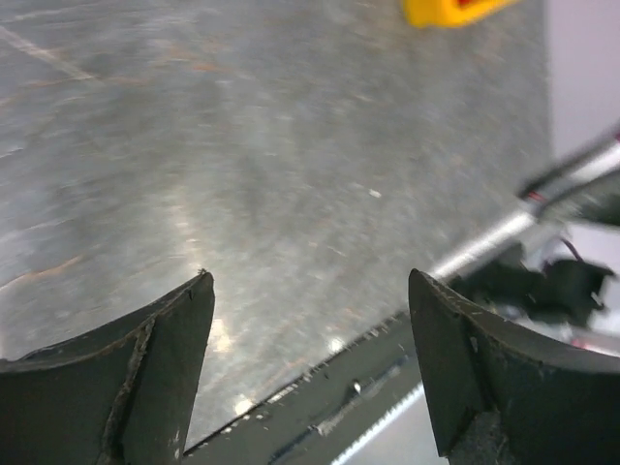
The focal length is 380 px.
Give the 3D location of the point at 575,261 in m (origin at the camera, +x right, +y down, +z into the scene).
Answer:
(0.331, 0.035, 0.479)

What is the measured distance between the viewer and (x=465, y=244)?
53.8 centimetres

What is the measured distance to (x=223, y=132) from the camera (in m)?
0.309

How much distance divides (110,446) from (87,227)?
0.724 ft

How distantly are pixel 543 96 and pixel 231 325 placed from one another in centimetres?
64.3

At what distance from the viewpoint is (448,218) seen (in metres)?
0.506

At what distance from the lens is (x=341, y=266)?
400 mm

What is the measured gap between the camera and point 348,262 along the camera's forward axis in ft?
1.331

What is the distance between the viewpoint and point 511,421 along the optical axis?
0.073 m

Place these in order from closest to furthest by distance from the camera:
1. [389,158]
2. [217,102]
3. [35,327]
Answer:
[35,327], [217,102], [389,158]

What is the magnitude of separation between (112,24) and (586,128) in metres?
0.735

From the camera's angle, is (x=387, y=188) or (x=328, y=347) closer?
(x=328, y=347)

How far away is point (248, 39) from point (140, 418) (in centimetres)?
30.7

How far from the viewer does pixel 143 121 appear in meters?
0.272

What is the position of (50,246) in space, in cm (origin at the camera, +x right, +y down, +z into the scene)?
(-17.3, 0.9, 24.6)

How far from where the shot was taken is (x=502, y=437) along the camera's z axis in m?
0.077

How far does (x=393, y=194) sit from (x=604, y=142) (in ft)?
0.829

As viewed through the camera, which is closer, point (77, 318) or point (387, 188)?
point (77, 318)

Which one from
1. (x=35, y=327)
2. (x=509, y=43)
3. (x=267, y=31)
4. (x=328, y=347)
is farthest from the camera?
(x=509, y=43)

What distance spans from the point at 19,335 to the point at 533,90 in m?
0.729

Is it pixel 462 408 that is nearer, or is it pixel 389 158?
pixel 462 408

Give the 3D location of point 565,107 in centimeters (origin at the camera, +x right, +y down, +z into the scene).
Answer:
(44.5, -22.5, 67.0)

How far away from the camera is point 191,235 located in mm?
301
